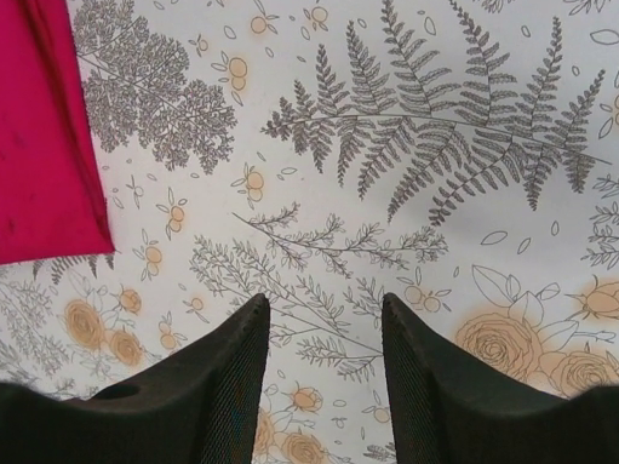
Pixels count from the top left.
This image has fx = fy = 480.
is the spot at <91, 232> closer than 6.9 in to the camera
no
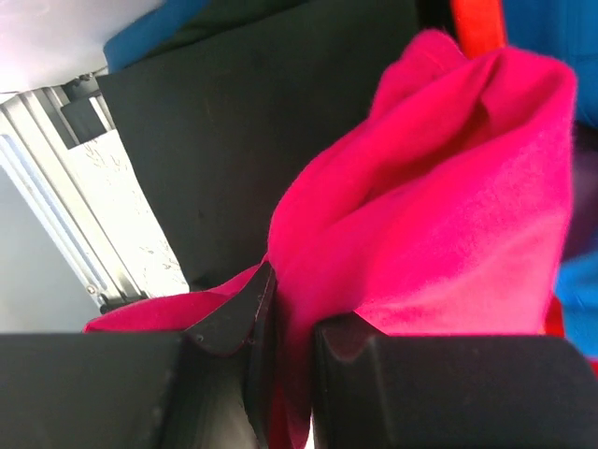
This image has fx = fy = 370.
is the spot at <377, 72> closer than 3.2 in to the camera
no
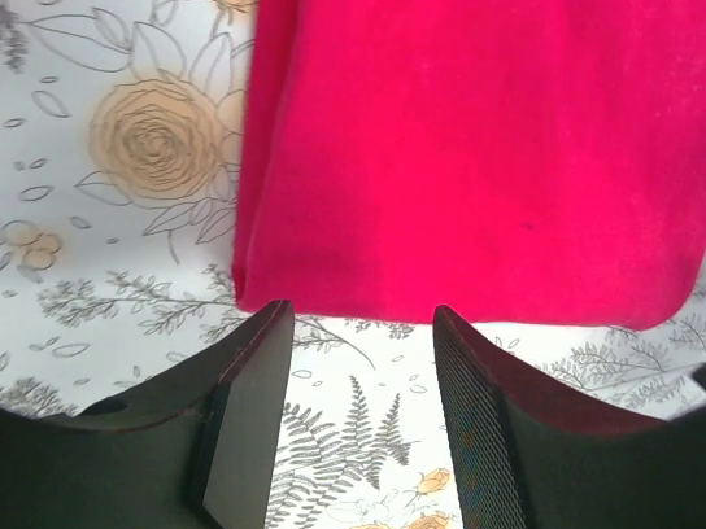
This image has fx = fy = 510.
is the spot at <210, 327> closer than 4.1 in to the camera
no
